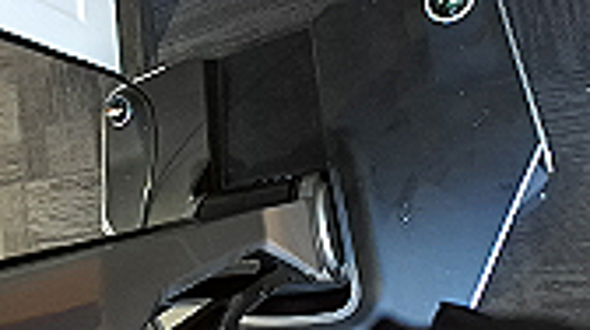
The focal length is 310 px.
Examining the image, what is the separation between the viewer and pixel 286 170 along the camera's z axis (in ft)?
1.51

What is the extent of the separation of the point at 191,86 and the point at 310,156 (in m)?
0.24

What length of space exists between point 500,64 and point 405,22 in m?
0.12

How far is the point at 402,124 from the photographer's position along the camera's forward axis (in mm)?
387

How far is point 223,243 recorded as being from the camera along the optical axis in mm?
188

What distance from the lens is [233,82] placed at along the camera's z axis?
0.54 metres

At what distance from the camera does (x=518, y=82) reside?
0.35 m

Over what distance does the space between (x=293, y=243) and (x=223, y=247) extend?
99 mm

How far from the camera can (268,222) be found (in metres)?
0.24

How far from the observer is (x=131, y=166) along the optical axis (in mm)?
538

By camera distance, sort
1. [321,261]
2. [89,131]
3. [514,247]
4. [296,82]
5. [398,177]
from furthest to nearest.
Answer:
[89,131] > [514,247] > [296,82] > [398,177] > [321,261]

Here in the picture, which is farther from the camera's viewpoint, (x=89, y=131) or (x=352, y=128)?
(x=89, y=131)

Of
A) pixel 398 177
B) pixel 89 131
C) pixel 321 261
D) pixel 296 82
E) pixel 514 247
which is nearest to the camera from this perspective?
pixel 321 261

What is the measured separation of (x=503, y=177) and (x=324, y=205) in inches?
8.00

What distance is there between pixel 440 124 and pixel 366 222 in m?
0.15

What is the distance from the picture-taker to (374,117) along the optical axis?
0.40 m

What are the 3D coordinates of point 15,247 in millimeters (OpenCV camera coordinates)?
(-951, 280, 1069)

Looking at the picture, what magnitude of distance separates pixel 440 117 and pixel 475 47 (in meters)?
0.09

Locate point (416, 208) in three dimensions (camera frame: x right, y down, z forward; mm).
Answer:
(155, 49, 366)

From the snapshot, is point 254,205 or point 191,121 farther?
point 191,121

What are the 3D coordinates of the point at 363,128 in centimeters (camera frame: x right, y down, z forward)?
(10.1, -5.2, 40.4)

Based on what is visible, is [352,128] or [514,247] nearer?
[352,128]

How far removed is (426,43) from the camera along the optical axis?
38.8 cm
